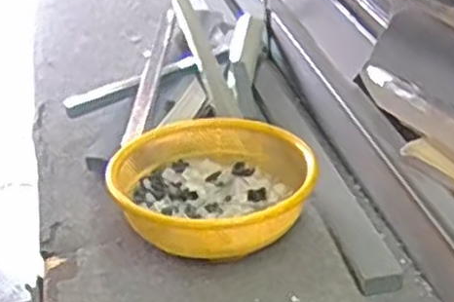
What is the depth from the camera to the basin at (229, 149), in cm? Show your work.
Edges: (105, 186), (315, 186)
True span across the view: about 24.8 cm
Apparent span = 315 - 105 = 210 px
Focal length: about 760 px
Depth = focal length * true span / apparent span = 760 * 24.8 / 210 = 89.8 cm
